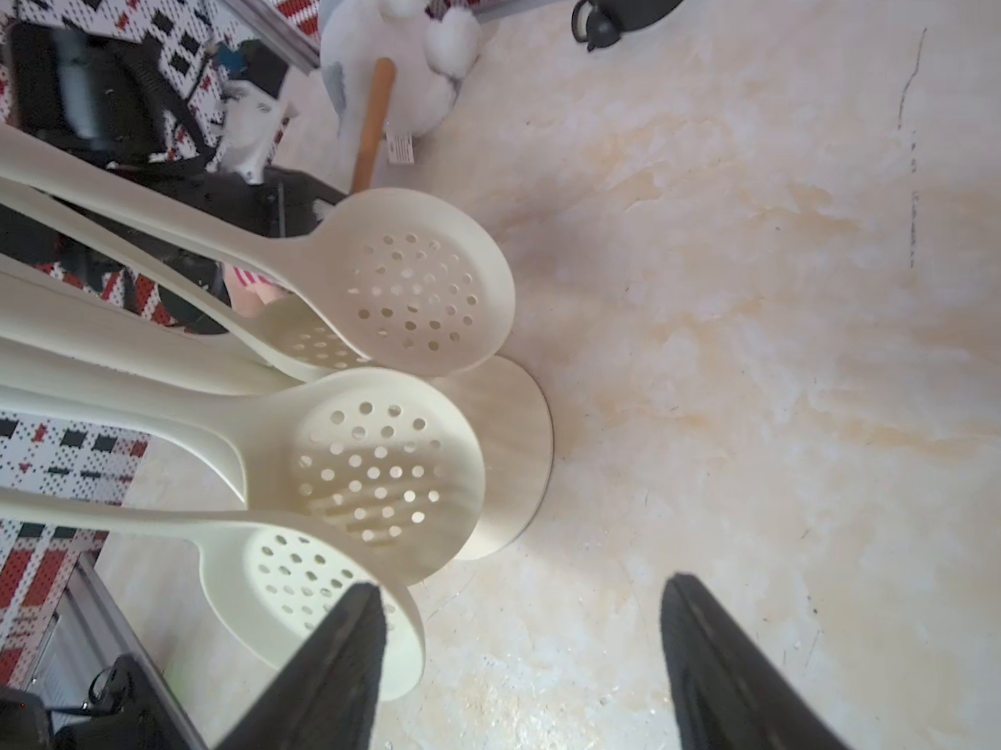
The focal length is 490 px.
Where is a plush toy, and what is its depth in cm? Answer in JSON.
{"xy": [373, 21], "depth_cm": 45.2}
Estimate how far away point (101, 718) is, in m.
0.45
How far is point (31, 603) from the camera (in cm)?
63.1
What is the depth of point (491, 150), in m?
0.47
